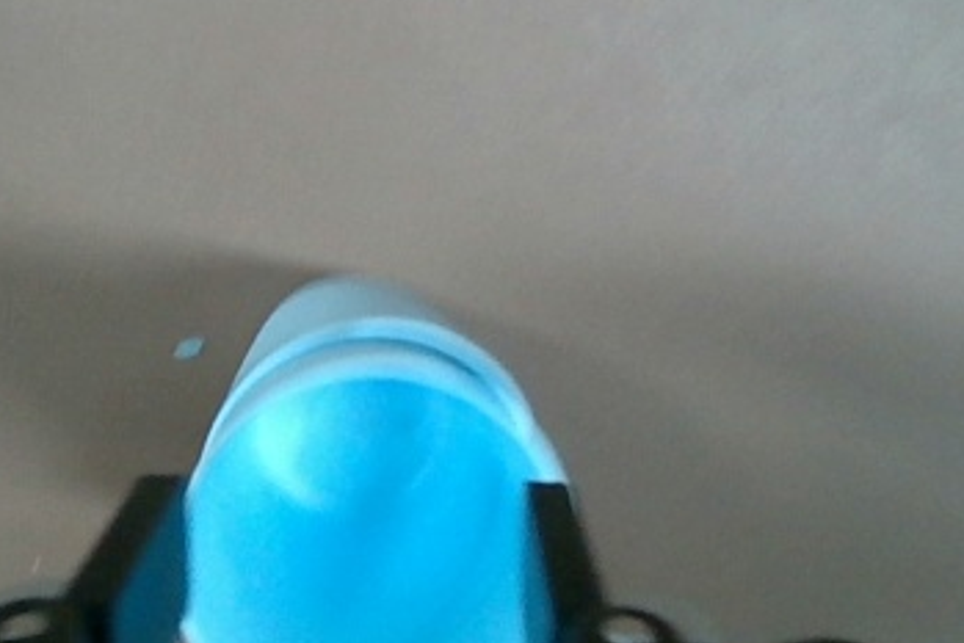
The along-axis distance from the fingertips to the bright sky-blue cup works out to 11.7 centimetres.
